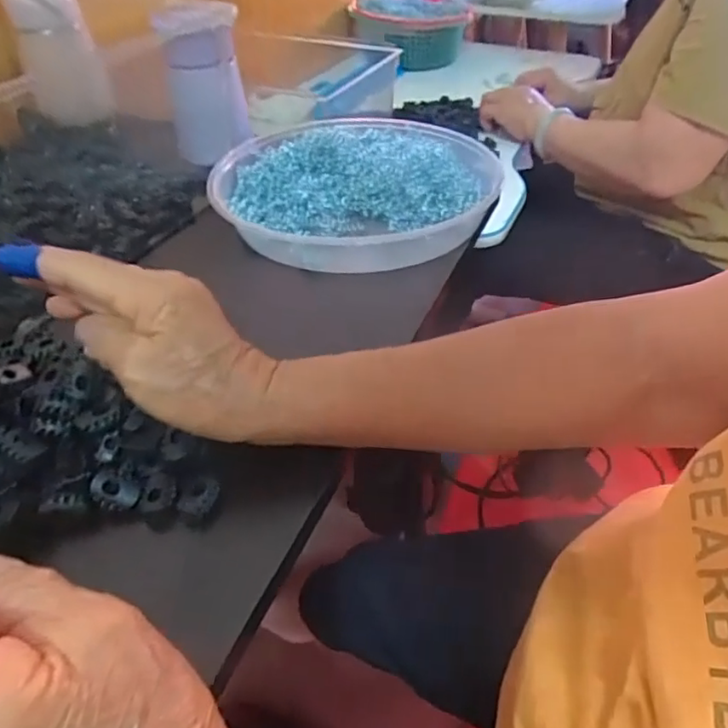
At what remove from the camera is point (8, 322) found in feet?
1.307

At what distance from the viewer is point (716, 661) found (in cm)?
19.4

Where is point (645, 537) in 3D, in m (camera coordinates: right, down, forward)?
(0.116, 0.071, 0.238)

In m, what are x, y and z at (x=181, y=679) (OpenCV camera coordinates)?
(-0.055, 0.096, 0.188)

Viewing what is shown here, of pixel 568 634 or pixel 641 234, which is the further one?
pixel 641 234

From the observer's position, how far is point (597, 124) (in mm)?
695

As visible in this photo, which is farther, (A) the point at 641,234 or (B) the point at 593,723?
(A) the point at 641,234

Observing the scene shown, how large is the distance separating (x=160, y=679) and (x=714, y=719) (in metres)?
0.174

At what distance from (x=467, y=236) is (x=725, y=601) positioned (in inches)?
12.09

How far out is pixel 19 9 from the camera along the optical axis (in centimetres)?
57.8

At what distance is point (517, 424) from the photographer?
0.295m

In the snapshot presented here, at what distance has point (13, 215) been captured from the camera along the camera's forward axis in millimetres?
459

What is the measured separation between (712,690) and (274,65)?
1.182 m

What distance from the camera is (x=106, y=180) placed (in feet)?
1.725

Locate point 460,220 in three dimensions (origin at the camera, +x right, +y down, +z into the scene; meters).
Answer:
(0.071, -0.105, 0.427)

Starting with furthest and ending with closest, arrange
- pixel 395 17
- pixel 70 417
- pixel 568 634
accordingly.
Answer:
1. pixel 395 17
2. pixel 70 417
3. pixel 568 634

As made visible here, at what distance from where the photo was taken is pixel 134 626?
0.184 meters

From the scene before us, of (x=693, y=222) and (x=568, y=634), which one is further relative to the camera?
(x=693, y=222)

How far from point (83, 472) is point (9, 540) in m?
0.040

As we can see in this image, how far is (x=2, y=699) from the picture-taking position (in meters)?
0.151

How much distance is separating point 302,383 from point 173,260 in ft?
0.817

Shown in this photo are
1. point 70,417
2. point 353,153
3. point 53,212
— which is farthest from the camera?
point 353,153

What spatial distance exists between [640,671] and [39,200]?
0.505 m
